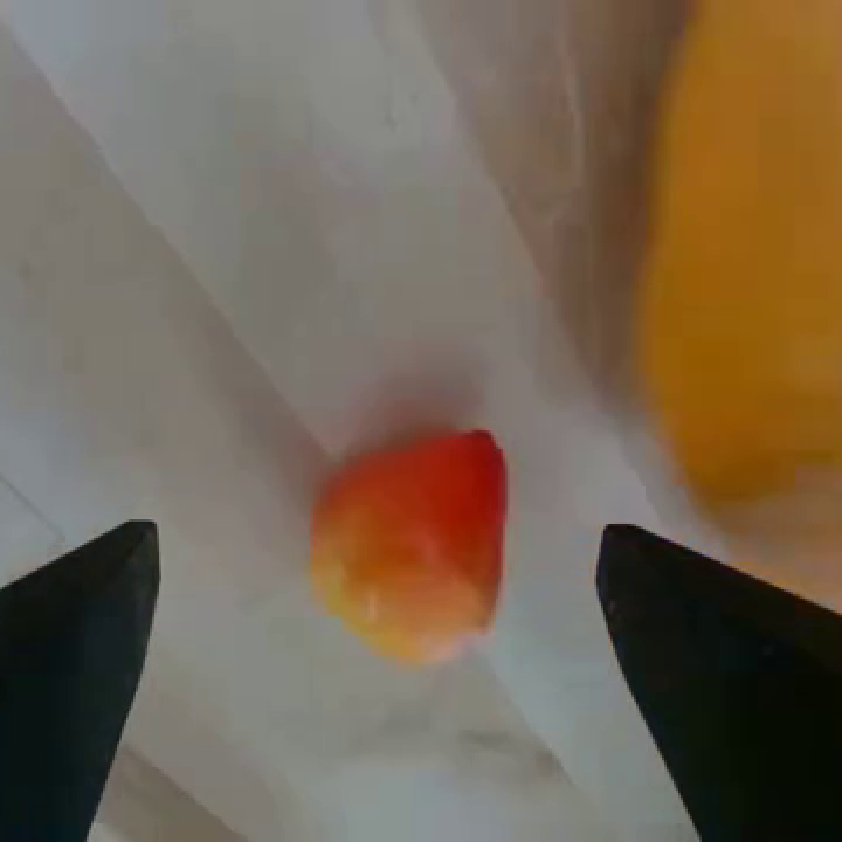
I'm curious how wide the fruit seen at column 410, row 513 is.
Answer:
~29 mm
the depth at the fruit seen at column 410, row 513?
Answer:
~110 mm
